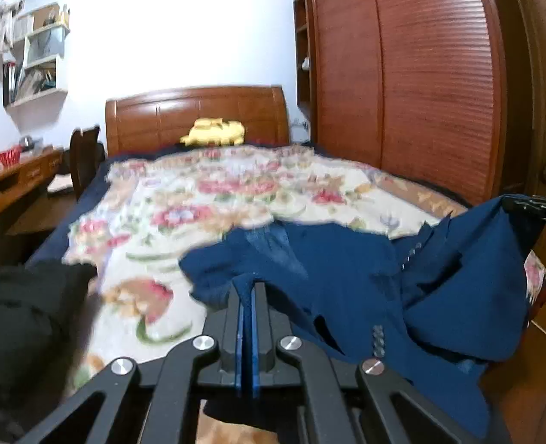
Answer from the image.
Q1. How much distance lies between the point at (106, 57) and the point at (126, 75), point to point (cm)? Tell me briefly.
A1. Roughly 25cm in a straight line.

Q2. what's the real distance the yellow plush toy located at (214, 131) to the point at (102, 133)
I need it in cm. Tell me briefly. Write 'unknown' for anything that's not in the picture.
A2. ~92cm

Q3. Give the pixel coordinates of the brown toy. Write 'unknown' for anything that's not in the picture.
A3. unknown

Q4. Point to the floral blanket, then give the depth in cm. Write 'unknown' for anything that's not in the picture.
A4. (209, 203), 95cm

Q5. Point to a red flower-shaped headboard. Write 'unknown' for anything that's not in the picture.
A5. unknown

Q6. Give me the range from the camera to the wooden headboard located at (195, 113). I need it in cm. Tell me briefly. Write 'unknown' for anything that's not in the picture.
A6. About 186cm.

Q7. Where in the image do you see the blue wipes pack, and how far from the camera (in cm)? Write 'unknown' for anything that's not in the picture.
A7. unknown

